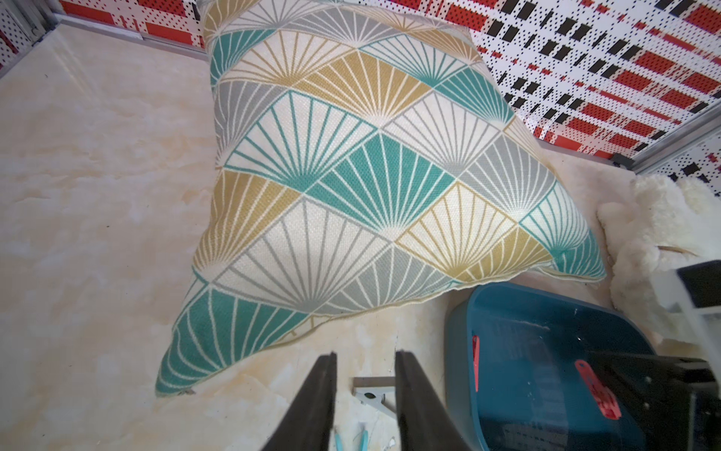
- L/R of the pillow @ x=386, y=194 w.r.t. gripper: Right
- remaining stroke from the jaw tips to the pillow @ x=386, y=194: 11 cm
